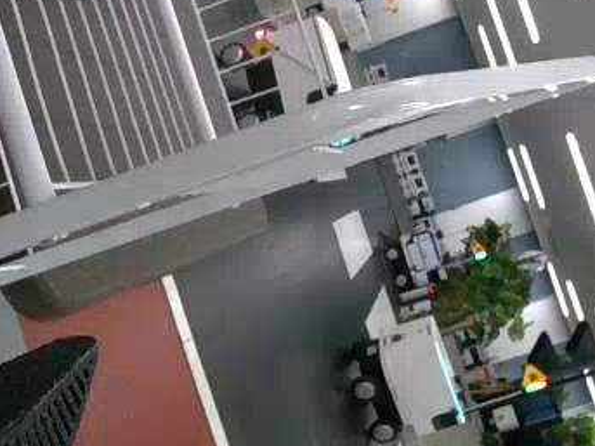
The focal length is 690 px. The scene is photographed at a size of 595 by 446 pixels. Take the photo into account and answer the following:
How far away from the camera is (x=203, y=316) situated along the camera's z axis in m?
3.021

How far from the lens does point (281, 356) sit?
379.0 centimetres

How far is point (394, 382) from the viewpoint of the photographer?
4.757m

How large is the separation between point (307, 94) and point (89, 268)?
3.448m

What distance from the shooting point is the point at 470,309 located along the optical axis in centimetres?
822.6

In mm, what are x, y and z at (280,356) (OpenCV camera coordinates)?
(-85, 715, 3791)

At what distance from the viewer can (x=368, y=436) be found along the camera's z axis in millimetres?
4937

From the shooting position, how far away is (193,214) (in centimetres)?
54.8

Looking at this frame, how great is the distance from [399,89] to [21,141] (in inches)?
6.27

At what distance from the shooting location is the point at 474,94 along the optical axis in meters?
0.306

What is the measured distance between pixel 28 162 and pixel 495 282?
8863 millimetres

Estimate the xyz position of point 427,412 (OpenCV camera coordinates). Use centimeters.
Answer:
(89.7, 129.3, 473.7)

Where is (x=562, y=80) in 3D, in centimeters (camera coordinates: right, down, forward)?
(16.0, -8.6, 39.4)

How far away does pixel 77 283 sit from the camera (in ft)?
2.101

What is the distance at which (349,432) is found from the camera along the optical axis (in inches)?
179.28
